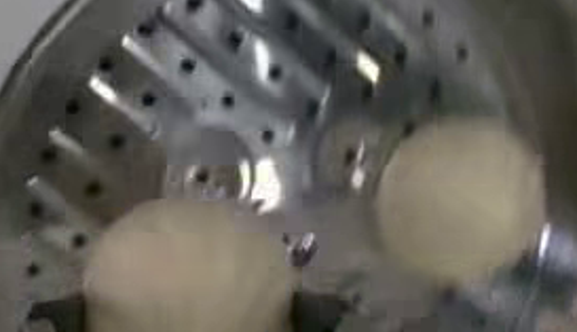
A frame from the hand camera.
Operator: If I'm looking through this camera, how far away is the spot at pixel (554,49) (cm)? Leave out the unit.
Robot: 32.8
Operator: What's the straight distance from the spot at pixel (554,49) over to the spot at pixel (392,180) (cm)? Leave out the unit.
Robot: 9.0
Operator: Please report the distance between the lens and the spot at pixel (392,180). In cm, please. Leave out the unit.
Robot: 33.8
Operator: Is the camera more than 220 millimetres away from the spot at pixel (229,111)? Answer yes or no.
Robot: Yes
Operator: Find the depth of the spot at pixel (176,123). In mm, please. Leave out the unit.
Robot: 308
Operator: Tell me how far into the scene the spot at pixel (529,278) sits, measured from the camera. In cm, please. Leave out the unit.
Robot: 38.5
